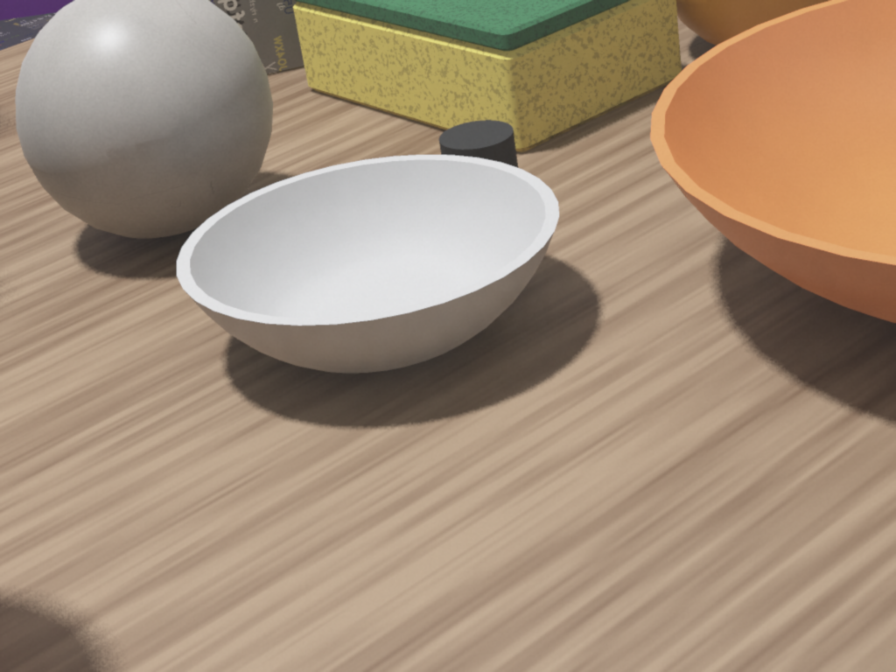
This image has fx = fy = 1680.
Give me the range from the camera to the bowl at (371, 259).
40.7 centimetres.
Give me the range from the camera to the ball at (143, 113).
41.0 centimetres.
Give me the range from the camera to the spot at pixel (660, 179).
43.9 centimetres.
Give me the range from the camera to the spot at pixel (406, 666).
28.0 centimetres.
